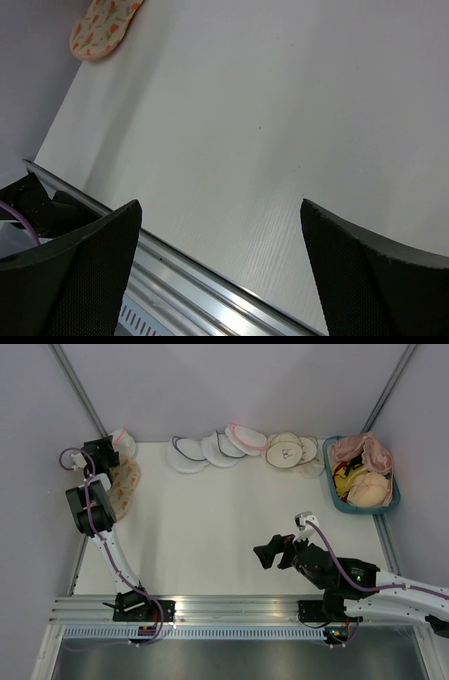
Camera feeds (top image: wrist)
(1) Relative to the camera, is the orange floral bag located at <105, 28> nearer than the point at <392, 199>? (yes/no)
Solution: no
(2) Find the depth of the point at <126, 107>. Reply in plain English.
Solution: From where the picture was taken, the point at <126, 107> is about 54.9 cm away.
(3) Does the point at <50, 125> appear closer to the camera than the point at <185, 267> in this picture? (yes/no)
Solution: no
(4) please estimate depth for the point at <168, 31>
Reply in plain English.
Solution: The depth of the point at <168, 31> is 55.3 cm.
(5) how far between the point at <50, 125> and the orange floral bag located at <105, 28>
Reply in plain English.
Solution: Measured point to point, the point at <50, 125> and the orange floral bag located at <105, 28> are 30.3 cm apart.
(6) What's the distance between the point at <392, 199> and the point at <41, 275>? Reply in plain English.
Solution: distance from the point at <392, 199> to the point at <41, 275> is roughly 32.0 cm
(7) I'd like the distance from the camera to the point at <253, 100>. Reply in plain English.
Solution: Measured from the camera, the point at <253, 100> is 41.1 cm away.
(8) Give me the range from the camera to the point at <41, 275>. Reply in plain English.
Solution: The camera is separated from the point at <41, 275> by 6.8 cm.
